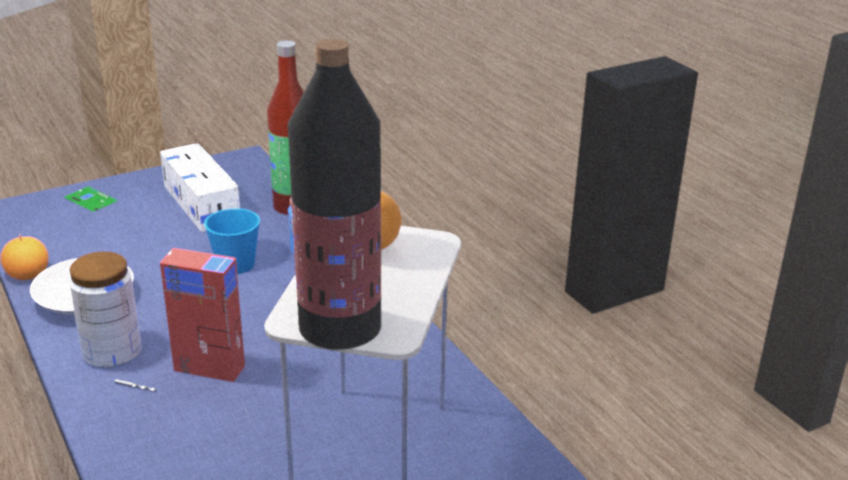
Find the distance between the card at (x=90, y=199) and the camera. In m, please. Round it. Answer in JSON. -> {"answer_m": 1.9}
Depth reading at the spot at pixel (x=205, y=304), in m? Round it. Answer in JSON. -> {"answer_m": 1.4}
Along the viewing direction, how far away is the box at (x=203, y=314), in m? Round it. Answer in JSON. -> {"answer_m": 1.4}
